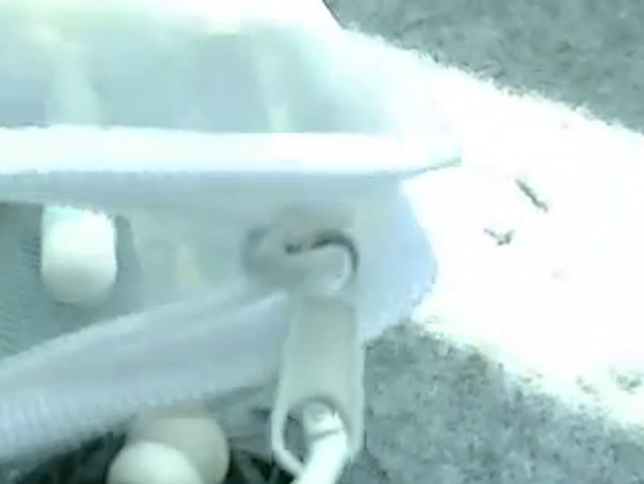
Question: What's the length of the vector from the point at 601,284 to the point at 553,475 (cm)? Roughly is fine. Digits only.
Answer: 5

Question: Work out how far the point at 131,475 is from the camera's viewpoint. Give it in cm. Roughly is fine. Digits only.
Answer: 11

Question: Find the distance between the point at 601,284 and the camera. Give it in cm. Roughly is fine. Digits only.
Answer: 23

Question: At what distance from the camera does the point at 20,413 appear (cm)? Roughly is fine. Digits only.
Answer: 12

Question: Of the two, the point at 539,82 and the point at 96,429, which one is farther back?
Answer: point at 539,82

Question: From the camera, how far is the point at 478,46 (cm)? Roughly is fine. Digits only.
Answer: 27

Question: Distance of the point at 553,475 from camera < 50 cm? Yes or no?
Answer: Yes

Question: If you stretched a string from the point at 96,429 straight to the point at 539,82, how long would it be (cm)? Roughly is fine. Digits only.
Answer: 19

